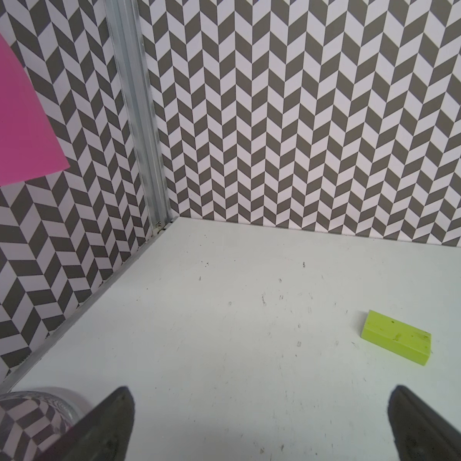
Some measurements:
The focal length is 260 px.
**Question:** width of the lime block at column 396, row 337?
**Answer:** 3.2 cm

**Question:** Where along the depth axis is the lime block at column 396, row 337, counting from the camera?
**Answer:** 25.9 cm

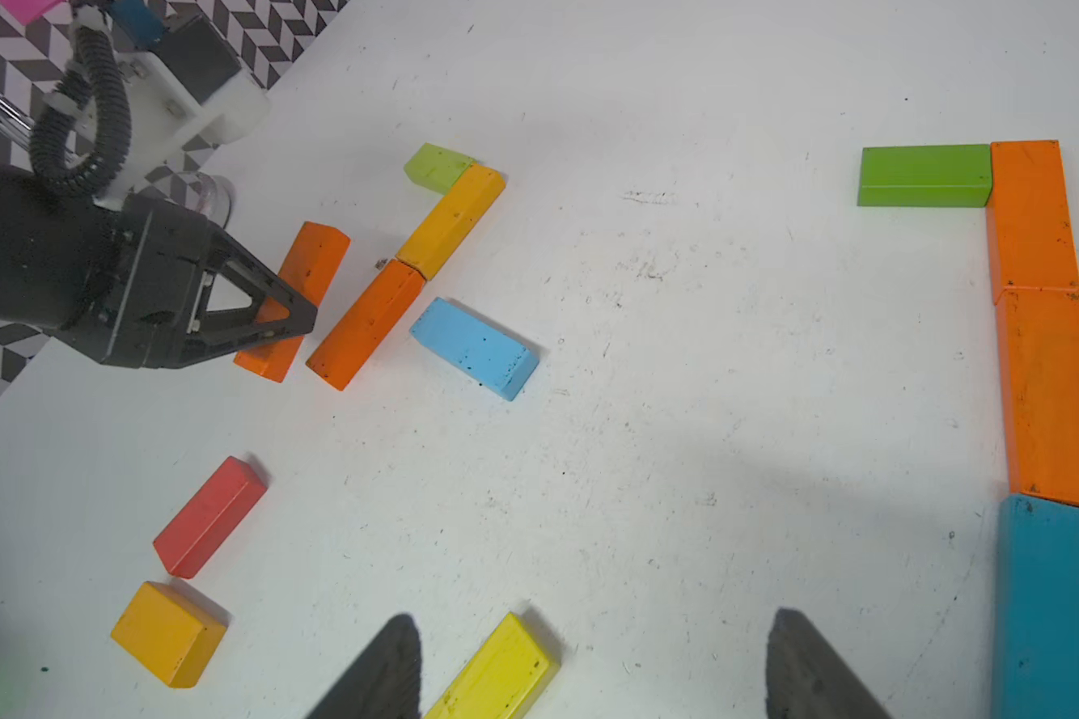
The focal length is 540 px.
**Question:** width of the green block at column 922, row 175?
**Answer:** 3.2 cm

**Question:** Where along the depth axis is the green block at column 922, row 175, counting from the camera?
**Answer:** 28.1 cm

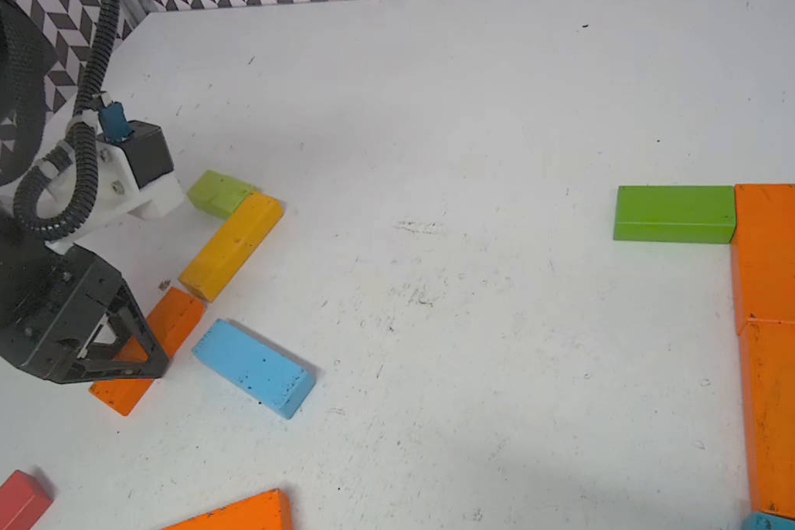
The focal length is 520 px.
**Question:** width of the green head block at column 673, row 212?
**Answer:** 3.2 cm

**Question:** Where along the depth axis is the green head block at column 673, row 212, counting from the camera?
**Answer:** 29.2 cm

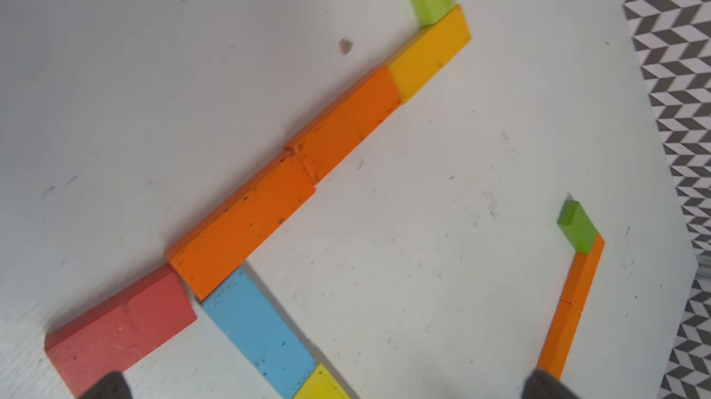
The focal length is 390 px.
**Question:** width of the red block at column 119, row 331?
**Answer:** 3.2 cm

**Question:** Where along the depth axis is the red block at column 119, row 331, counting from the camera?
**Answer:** 19.0 cm

